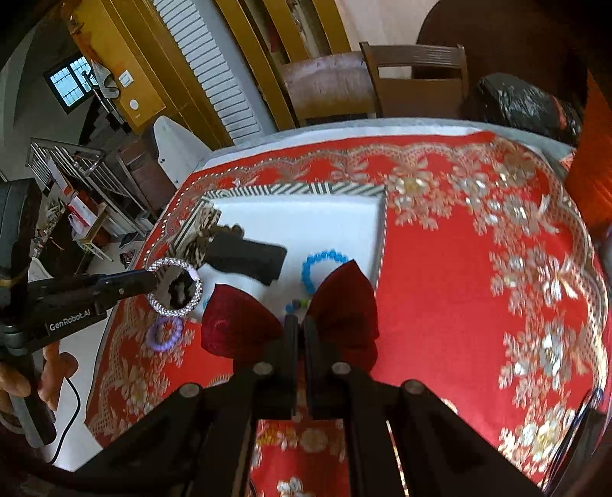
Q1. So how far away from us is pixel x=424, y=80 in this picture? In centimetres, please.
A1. 53.7

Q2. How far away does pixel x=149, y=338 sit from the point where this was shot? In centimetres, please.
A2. 31.4

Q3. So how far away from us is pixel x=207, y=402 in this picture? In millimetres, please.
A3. 65

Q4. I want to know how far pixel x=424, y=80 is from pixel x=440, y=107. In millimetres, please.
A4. 119

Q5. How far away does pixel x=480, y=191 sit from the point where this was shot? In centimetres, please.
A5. 26.5

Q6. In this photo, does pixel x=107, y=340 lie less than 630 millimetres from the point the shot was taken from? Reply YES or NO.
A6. YES.

